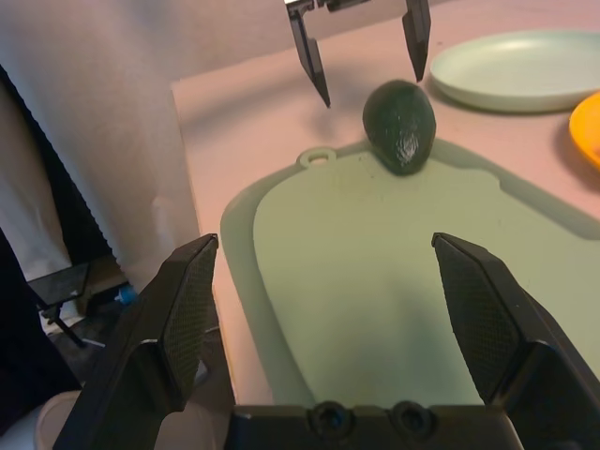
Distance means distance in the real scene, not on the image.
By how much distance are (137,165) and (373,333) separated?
3.384ft

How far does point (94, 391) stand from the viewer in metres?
0.068

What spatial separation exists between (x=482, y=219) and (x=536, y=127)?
0.148 metres

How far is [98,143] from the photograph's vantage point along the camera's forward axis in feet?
3.285

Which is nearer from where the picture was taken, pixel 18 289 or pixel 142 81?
pixel 18 289

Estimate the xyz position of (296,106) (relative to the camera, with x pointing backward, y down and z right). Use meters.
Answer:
(-0.475, -0.153, 0.004)

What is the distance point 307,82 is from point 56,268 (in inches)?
41.13

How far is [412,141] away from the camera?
293 mm

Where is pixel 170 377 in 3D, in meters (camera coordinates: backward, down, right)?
(-0.084, 0.035, -0.028)

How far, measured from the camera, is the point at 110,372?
71mm

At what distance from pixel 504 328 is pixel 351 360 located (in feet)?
0.390

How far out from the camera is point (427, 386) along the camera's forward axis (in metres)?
0.172

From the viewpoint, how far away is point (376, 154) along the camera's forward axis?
339 millimetres

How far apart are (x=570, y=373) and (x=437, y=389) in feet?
0.372

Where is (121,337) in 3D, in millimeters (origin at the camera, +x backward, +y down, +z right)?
(-79, 24, -37)

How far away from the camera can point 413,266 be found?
0.230 m

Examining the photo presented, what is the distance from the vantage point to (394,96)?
311mm

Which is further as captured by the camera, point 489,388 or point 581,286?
point 581,286

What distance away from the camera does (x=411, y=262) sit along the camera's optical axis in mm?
232

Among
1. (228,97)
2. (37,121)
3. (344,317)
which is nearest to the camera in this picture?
(344,317)

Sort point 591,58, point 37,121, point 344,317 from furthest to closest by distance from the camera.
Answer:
1. point 37,121
2. point 591,58
3. point 344,317

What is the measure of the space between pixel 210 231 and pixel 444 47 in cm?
46.4

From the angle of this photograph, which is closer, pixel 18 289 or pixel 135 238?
pixel 18 289
